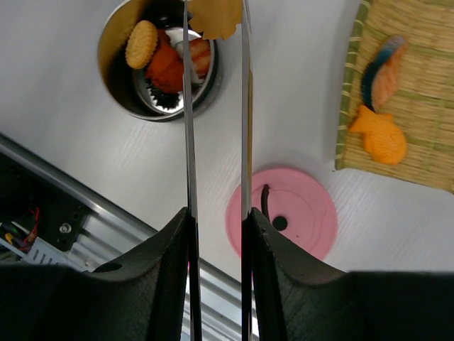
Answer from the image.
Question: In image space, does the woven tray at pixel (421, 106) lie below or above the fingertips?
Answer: Above.

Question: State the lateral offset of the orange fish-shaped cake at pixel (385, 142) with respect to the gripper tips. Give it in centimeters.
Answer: Right by 15.3 cm.

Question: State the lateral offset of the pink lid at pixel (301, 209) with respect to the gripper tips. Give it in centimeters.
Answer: Right by 8.6 cm.

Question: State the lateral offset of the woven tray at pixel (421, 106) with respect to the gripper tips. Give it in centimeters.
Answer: Right by 20.1 cm.

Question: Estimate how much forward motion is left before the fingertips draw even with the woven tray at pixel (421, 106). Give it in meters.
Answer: 0.149 m.

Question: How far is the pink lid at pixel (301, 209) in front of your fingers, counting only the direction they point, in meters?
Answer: 0.084 m.

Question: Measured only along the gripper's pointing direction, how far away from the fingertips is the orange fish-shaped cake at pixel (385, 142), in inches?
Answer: 4.2 in.

